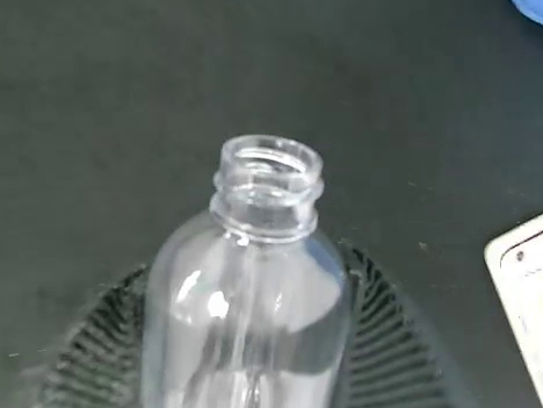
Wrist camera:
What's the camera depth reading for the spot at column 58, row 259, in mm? 218 millimetres
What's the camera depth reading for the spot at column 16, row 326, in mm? 218 millimetres
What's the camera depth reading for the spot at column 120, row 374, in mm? 98 millimetres
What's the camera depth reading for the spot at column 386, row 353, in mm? 98 millimetres
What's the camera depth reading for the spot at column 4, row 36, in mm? 209 millimetres
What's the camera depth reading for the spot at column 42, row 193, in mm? 215 millimetres
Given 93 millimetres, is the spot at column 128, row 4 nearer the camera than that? no
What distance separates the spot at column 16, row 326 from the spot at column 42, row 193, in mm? 56 millimetres
